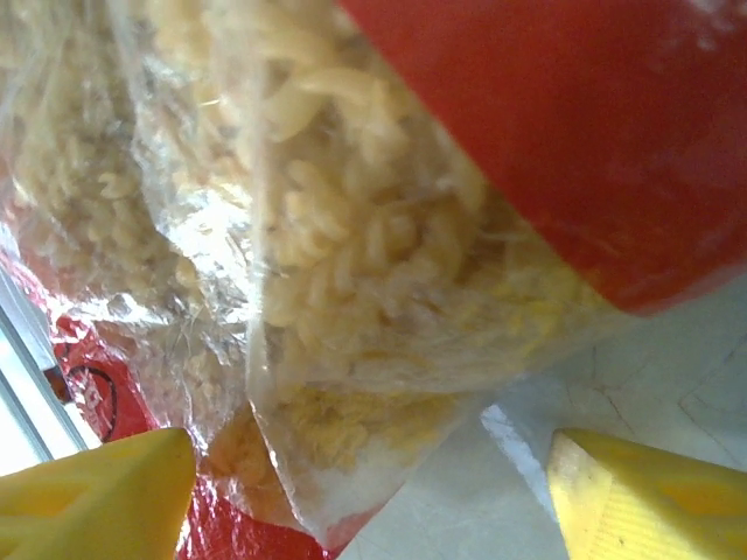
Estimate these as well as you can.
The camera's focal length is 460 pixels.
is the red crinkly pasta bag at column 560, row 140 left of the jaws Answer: No.
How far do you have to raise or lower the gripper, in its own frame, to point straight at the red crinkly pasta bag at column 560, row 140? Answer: Up by 6.5 cm.
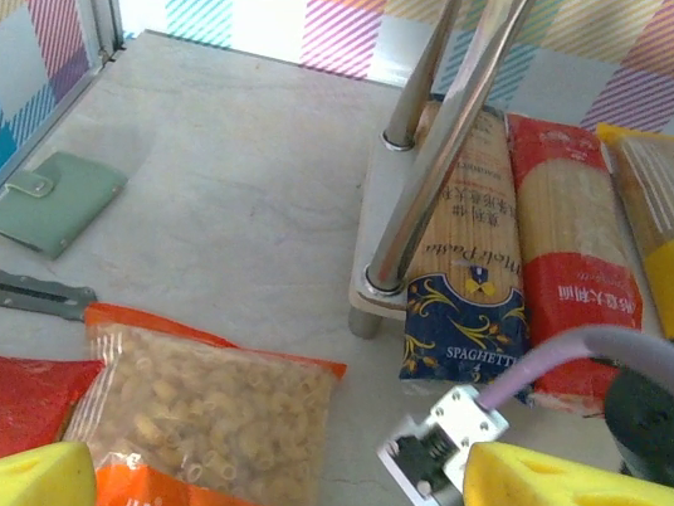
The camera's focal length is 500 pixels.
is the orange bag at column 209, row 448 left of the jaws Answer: Yes.
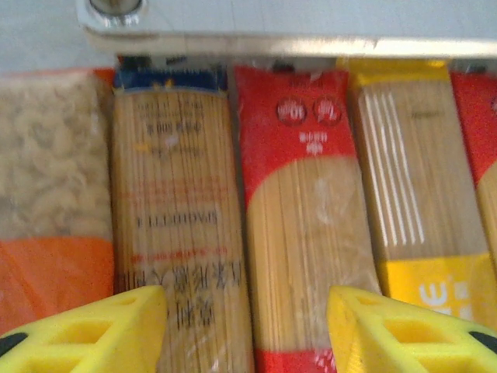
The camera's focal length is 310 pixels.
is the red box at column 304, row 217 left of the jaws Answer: No.
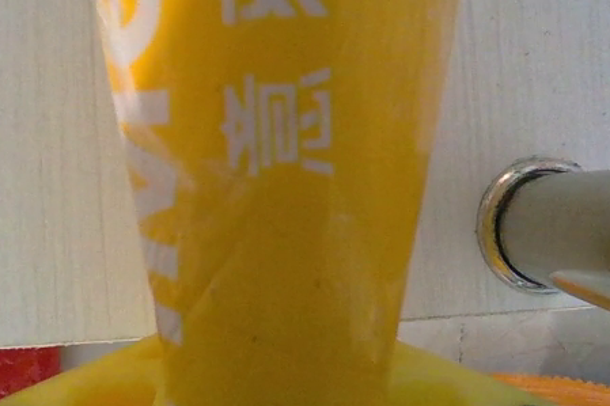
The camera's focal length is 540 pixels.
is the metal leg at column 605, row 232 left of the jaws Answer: No.
